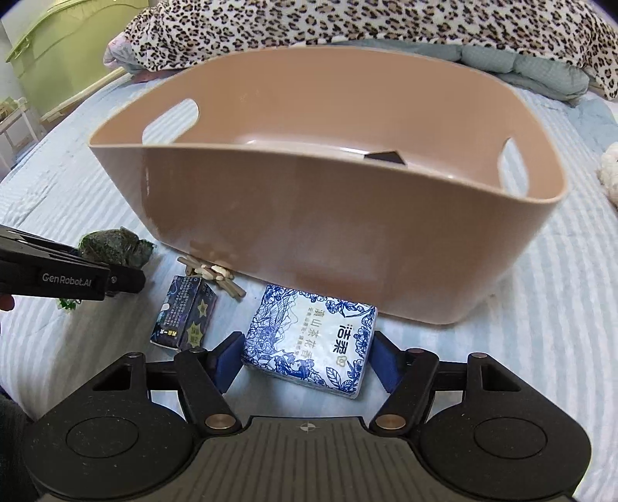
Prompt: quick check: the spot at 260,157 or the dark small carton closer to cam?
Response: spot at 260,157

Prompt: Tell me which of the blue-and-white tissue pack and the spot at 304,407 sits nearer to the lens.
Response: blue-and-white tissue pack

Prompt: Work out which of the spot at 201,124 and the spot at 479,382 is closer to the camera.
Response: spot at 479,382

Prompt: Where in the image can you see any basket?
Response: 347,239

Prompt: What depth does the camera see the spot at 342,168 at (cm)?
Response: 8.8

